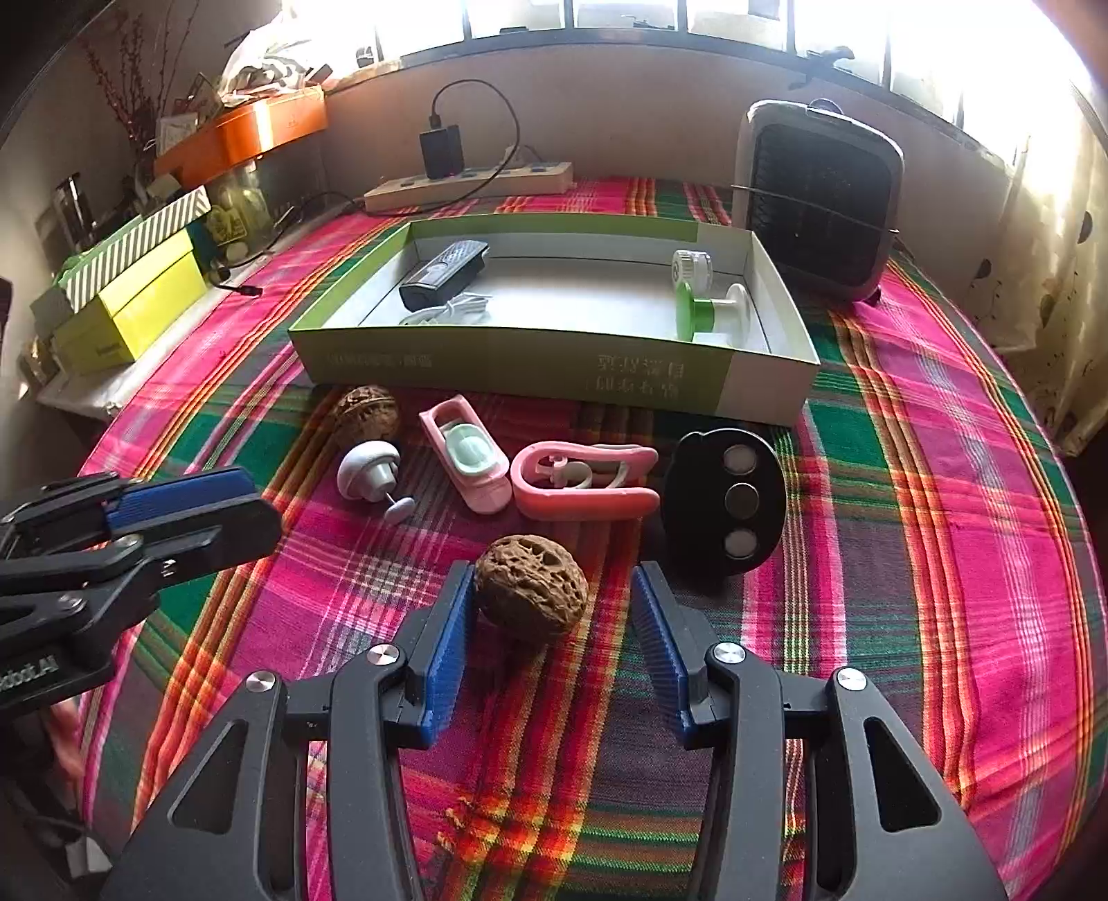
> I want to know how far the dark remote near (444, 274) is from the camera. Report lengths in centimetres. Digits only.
22.1
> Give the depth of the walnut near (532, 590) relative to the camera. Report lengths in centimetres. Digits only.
10.4
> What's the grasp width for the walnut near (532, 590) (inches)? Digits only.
1.2
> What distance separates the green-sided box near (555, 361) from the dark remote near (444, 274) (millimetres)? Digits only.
109
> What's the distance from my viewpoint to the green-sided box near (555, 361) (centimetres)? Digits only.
16.3
